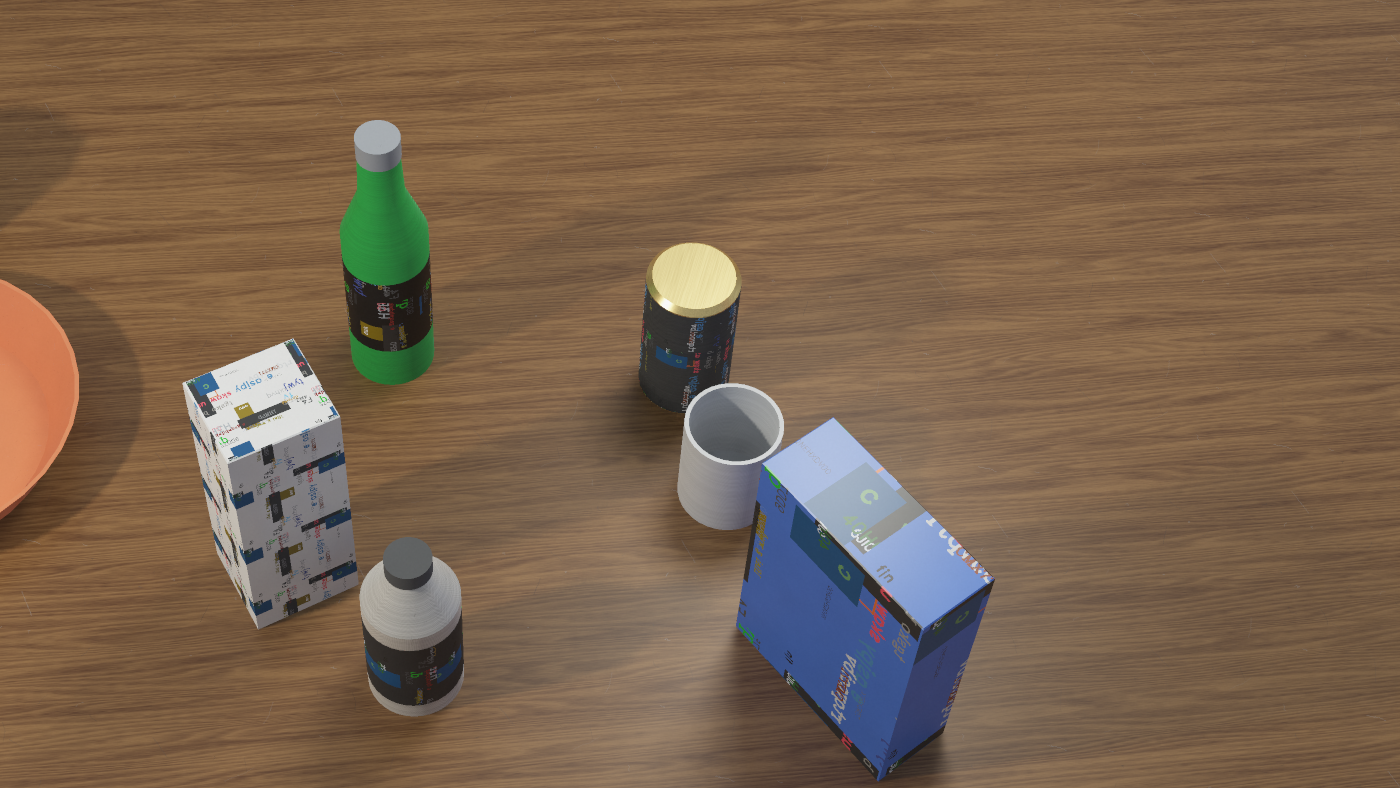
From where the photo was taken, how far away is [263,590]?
4.746 feet

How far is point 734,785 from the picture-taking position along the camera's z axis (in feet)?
4.72

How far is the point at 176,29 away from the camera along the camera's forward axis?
5.893 ft

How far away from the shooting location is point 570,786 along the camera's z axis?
1.43 meters

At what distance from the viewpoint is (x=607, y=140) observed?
5.766 ft

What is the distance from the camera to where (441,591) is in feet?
4.50

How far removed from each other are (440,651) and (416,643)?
0.03 metres

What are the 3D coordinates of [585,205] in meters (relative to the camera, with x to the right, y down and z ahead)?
(-0.088, -0.146, 1.717)

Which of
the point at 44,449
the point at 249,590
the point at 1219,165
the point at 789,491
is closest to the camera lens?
the point at 789,491

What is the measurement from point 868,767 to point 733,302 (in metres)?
0.33

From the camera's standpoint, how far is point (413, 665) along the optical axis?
1.40m

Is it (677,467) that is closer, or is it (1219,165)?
(677,467)

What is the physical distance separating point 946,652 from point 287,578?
433 mm

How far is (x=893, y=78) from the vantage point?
181.9 cm

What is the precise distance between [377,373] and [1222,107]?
0.73 m

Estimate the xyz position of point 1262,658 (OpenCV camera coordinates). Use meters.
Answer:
(0.385, 0.181, 1.520)

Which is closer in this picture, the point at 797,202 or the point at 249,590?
the point at 249,590

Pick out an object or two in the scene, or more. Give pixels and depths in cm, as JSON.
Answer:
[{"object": "can", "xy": [688, 323], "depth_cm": 151.6}, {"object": "mug", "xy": [729, 437], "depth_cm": 157.3}]
